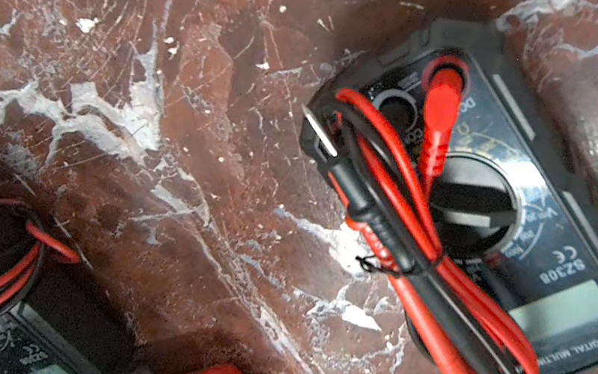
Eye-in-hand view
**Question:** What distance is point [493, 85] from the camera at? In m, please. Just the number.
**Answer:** 0.123

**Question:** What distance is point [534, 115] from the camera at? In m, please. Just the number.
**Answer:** 0.125

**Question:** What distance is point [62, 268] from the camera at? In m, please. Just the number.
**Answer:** 0.267

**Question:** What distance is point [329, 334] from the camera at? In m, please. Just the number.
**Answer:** 0.233

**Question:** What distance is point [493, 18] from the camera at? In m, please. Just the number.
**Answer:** 0.141

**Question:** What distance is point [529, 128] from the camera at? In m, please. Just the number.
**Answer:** 0.126

